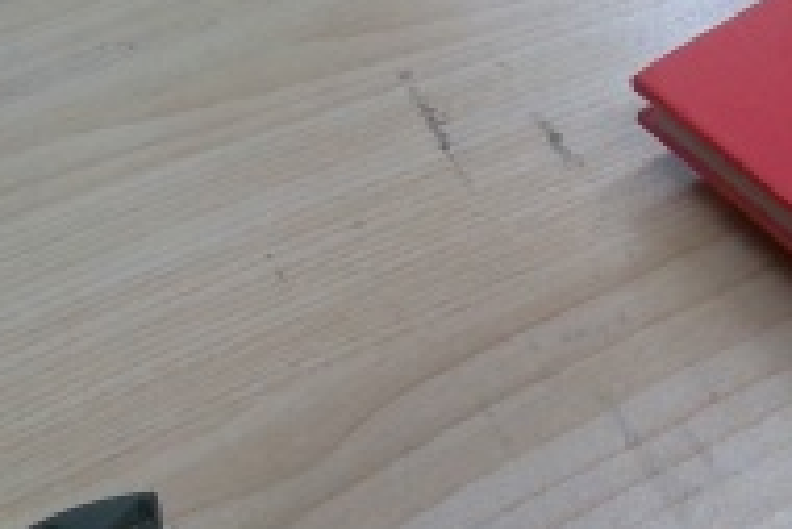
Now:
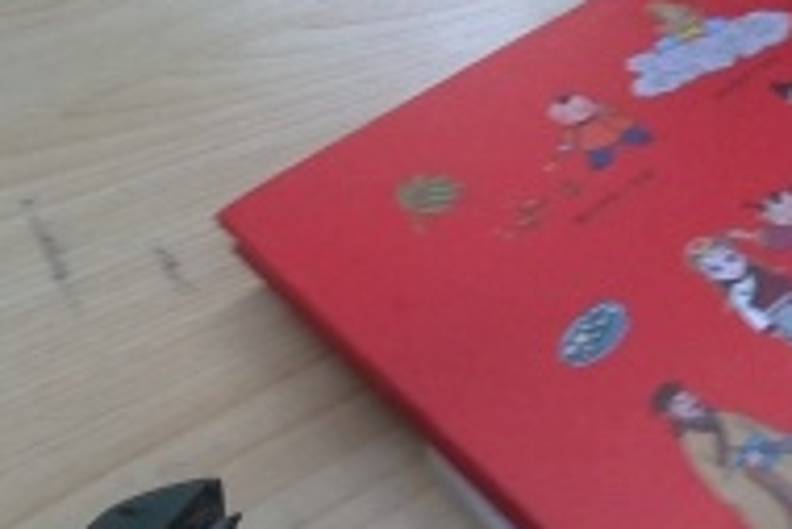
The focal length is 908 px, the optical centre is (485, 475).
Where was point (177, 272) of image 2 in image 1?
[563, 145]
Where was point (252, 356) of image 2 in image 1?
[650, 229]
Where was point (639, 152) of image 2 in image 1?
out of view
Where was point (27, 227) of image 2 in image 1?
[407, 98]
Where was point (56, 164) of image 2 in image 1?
[430, 38]
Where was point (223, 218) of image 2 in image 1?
[637, 82]
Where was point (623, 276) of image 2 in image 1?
out of view
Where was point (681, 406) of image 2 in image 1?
out of view
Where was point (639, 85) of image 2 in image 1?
out of view
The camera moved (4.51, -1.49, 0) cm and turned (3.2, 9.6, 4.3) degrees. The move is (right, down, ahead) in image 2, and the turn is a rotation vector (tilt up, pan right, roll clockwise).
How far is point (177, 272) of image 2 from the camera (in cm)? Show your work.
Match in image 1: (563, 145)
Lens distortion: small
Without the rotation = (563, 145) rotated by (-3.2, -9.6, -4.3) degrees = (388, 202)
Disparity in x = 388 - 177 = 211 px
Pixels from centre = 388 - 485 = -97 px
Depth = (focal length * move right - pixels from centre * move ahead) / disparity = (908 * 4.51 - (-97) * 0) / 211 = (4095.08 - 0) / 211 = 4095.08 / 211 = 19.4 cm
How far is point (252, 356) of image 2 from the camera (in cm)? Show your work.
Match in image 1: (650, 229)
Lens distortion: small
Without the rotation = (650, 229) rotated by (-3.2, -9.6, -4.3) degrees = (479, 280)
Disparity in x = 479 - 252 = 227 px
Pixels from centre = 479 - 485 = -6 px
Depth = (focal length * move right - pixels from centre * move ahead) / disparity = (908 * 4.51 - (-6) * 0) / 227 = (4095.08 - 0) / 227 = 4095.08 / 227 = 18.0 cm
